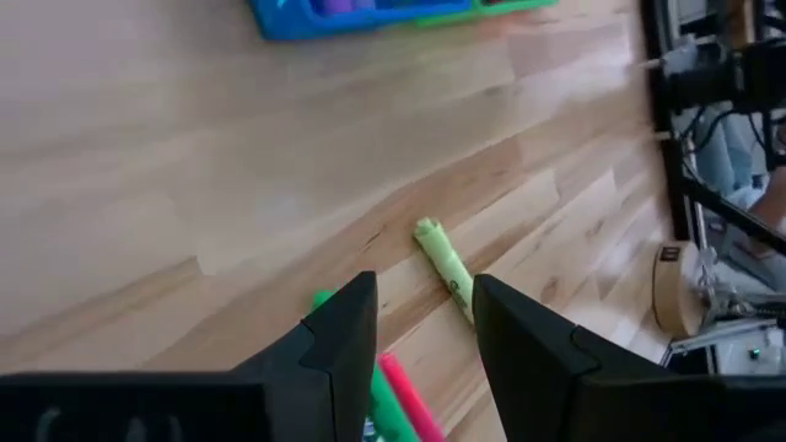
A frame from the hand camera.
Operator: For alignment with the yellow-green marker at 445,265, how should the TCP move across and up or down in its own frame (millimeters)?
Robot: It's 23 mm to the right and 62 mm down in the gripper's frame.
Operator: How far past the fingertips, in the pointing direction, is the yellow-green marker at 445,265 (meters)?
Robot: Something like 0.146 m.
